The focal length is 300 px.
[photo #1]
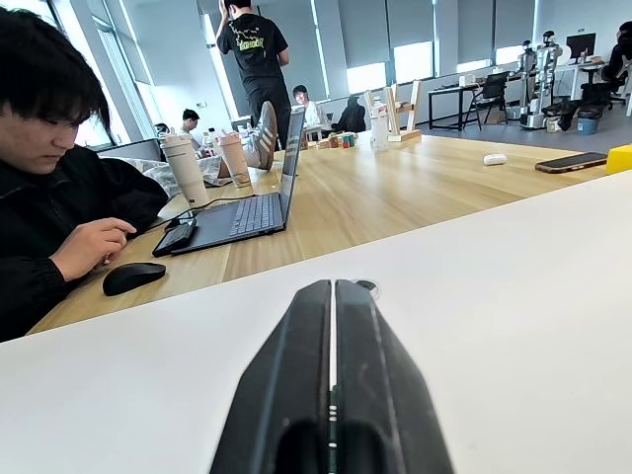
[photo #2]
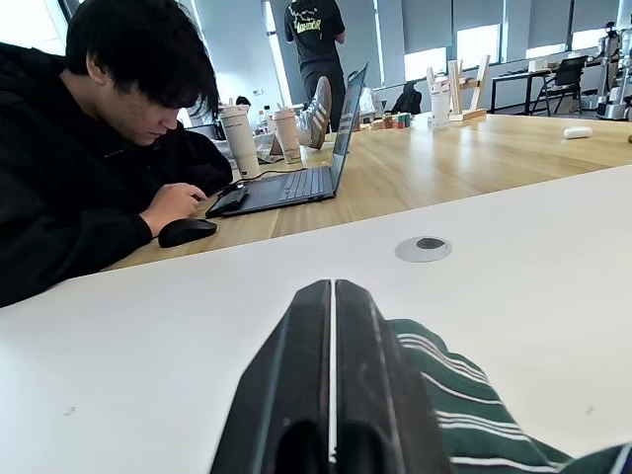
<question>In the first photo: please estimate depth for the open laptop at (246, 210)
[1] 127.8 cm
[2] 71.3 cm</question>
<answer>2</answer>
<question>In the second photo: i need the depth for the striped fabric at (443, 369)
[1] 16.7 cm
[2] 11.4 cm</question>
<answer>1</answer>
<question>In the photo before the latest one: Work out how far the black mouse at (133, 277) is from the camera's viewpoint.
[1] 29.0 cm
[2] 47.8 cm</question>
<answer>2</answer>
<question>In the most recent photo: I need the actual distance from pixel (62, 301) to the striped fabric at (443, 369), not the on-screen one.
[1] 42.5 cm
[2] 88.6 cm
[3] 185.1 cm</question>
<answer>1</answer>
